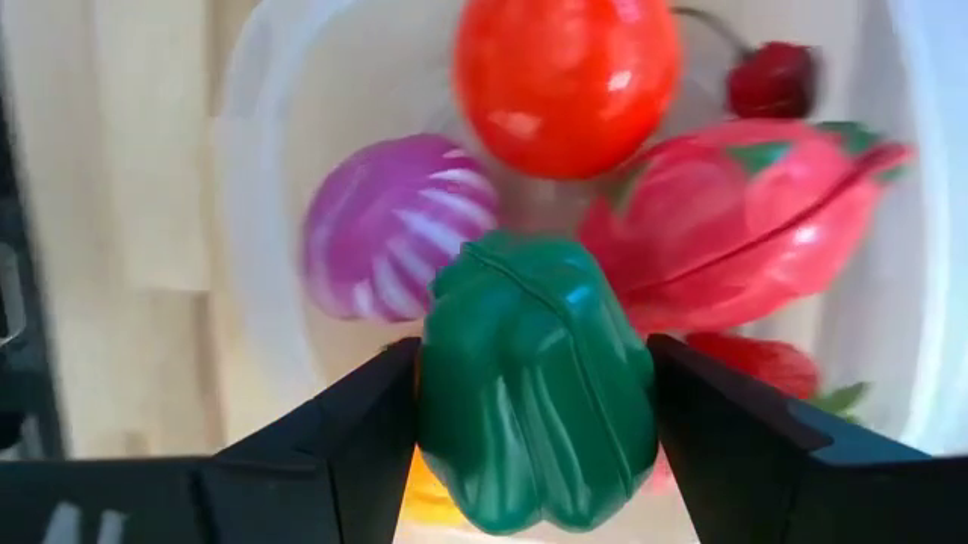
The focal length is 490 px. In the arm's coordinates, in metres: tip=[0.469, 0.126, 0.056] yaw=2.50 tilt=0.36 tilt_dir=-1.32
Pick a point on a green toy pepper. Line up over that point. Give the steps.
Green toy pepper: at (530, 395)
Spot straight below the gripper: (540, 357)
Offset right in the picture ≈ 0.004 m
Offset up in the picture ≈ 0.002 m
Picture right, in the arm's axes = (cos(yaw), sin(yaw)) = (cos(2.50), sin(2.50)) = (-0.801, 0.598)
Picture up, in the arm's axes = (-sin(yaw), cos(yaw)) = (-0.598, -0.801)
Move = offset right · picture right + offset up · picture up = 0.004 · (-0.801, 0.598) + 0.002 · (-0.598, -0.801) = (-0.004, 0.001) m
New position = tip + move = (0.469, 0.126) + (-0.004, 0.001) = (0.465, 0.127) m
Distance to move = √((-0.004)² + 0.001²) = 0.004 m
Lined up already (within 0.02 m)? 0.004 < 0.02, so yes
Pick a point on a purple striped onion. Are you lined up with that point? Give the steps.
Purple striped onion: at (397, 225)
Spot straight below the gripper: (540, 357)
Offset right in the picture ≈ -0.035 m
Offset up in the picture ≈ 0.028 m
Picture right, in the arm's axes = (cos(yaw), sin(yaw)) = (cos(2.50), sin(2.50)) = (-0.801, 0.598)
Picture up, in the arm's axes = (-sin(yaw), cos(yaw)) = (-0.598, -0.801)
Move = offset right · picture right + offset up · picture up = -0.035 · (-0.801, 0.598) + 0.028 · (-0.598, -0.801) = (0.011, -0.043) m
New position = tip + move = (0.469, 0.126) + (0.011, -0.043) = (0.480, 0.083) m
Distance to move = √(0.011² + (-0.043)²) = 0.044 m
Lined up (within 0.02 m)? 0.044 ≥ 0.02, so no
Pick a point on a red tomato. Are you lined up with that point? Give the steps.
Red tomato: at (563, 68)
Spot straight below the gripper: (540, 357)
Offset right in the picture ≈ 0.004 m
Offset up in the picture ≈ 0.060 m
Picture right, in the arm's axes = (cos(yaw), sin(yaw)) = (cos(2.50), sin(2.50)) = (-0.801, 0.598)
Picture up, in the arm's axes = (-sin(yaw), cos(yaw)) = (-0.598, -0.801)
Move = offset right · picture right + offset up · picture up = 0.004 · (-0.801, 0.598) + 0.060 · (-0.598, -0.801) = (-0.039, -0.046) m
New position = tip + move = (0.469, 0.126) + (-0.039, -0.046) = (0.430, 0.080) m
Distance to move = √((-0.039)² + (-0.046)²) = 0.060 m
Lined up (within 0.02 m)? 0.060 ≥ 0.02, so no
